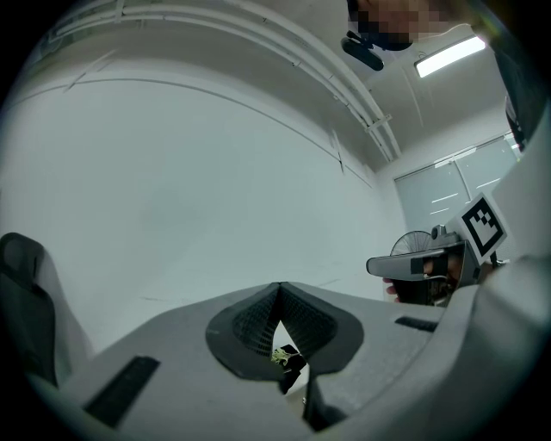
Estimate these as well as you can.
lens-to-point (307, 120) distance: 114.5 cm.
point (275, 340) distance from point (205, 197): 70.4 cm.
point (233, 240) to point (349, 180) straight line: 130.5 cm.
